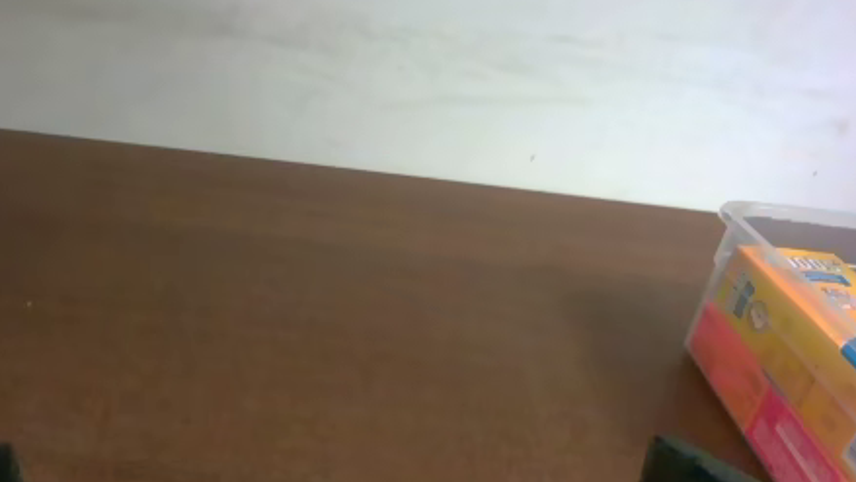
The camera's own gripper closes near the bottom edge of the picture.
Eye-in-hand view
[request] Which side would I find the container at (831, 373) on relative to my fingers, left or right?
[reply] right
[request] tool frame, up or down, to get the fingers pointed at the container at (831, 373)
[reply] down
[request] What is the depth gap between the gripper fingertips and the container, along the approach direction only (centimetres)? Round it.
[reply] 17
